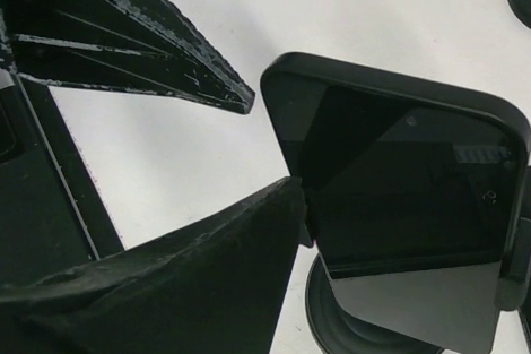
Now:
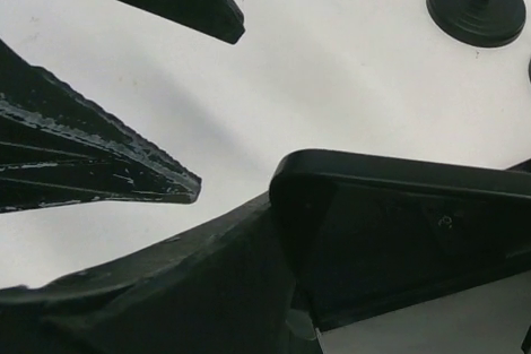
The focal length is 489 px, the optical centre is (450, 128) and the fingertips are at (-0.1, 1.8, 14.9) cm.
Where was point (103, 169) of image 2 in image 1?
[176, 67]
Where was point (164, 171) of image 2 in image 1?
[224, 77]
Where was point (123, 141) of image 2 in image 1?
[193, 42]
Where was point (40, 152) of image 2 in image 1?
[129, 41]
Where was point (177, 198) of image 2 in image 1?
[233, 106]
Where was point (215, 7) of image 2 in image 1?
out of view
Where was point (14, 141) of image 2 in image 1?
[110, 28]
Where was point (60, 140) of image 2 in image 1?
[144, 31]
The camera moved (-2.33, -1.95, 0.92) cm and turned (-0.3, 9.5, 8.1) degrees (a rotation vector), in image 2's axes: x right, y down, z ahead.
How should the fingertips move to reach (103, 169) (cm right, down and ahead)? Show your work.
Same point in image 1: (176, 67)
Lens distortion: small
With the camera's turn undone = (176, 67) rotated by (0.3, -9.5, -8.1) degrees = (50, 107)
Parallax in y = 107 - 169 = -62 px
Pixels from centre = 107 - 128 = -21 px
Depth = (focal length × move down - pixels from centre × move ahead) / parallax = (489 × (-1.95) - (-21) × 0.92) / (-62) = (-953.55 - (-19.32)) / (-62) = -934.23 / (-62) = 15.1 cm
Right of the camera ≈ -10.9 cm
Down from the camera ≈ 1.3 cm
Offset = (right, down, depth) - fingertips = (-10.9, 1.3, 15.1) - (-0.1, 1.8, 14.9) = (-10.8, -0.5, 0.2) cm
If I closed now, would that point be between the fingertips? no
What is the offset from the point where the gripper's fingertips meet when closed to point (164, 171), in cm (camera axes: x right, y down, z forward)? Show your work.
Same point in image 1: (224, 77)
Lens distortion: small
With the camera's turn undone = (224, 77) rotated by (0.3, -9.5, -8.1) degrees = (111, 111)
Parallax in y = 111 - 171 = -60 px
Pixels from centre = 111 - 128 = -17 px
Depth = (focal length × move down - pixels from centre × move ahead) / parallax = (489 × (-1.95) - (-17) × 0.92) / (-60) = (-953.55 - (-15.64)) / (-60) = -937.91 / (-60) = 15.6 cm
Right of the camera = (x - centre x) × depth / focal length = (164 - 450) × 15.6 / 489 = -9.1 cm
Down from the camera = (y - centre y) × depth / focal length = (171 - 128) × 15.6 / 489 = 1.4 cm
Offset = (right, down, depth) - fingertips = (-9.1, 1.4, 15.6) - (-0.1, 1.8, 14.9) = (-9.0, -0.4, 0.7) cm
If I closed now, would that point be between the fingertips? no
